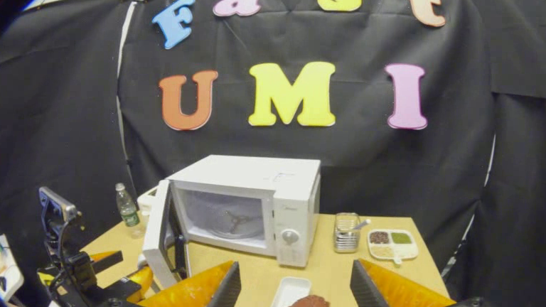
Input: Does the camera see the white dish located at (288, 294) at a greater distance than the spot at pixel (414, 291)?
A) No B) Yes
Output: B)
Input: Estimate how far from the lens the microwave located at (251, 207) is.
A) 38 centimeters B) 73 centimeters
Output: B)
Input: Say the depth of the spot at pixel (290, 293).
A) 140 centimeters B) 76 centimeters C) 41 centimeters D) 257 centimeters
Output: C)
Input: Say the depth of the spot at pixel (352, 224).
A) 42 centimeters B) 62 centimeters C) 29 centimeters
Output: B)
